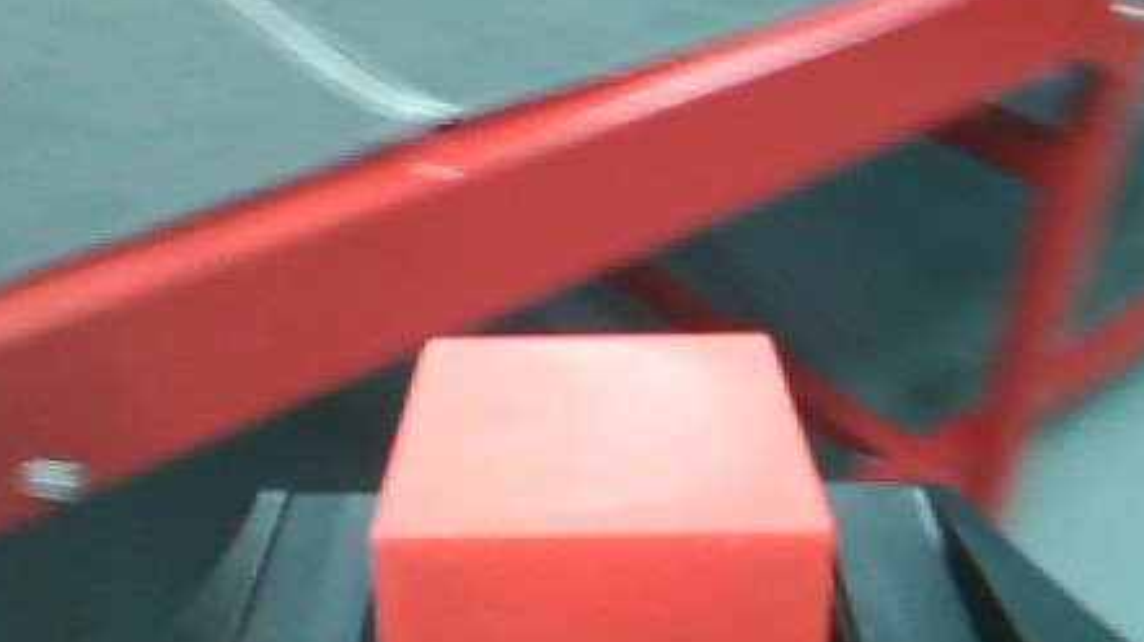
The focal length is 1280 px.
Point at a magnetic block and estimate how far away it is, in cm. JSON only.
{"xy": [604, 601], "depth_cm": 9.5}
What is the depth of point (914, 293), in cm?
173.8
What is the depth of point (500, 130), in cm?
66.4
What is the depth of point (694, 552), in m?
0.093
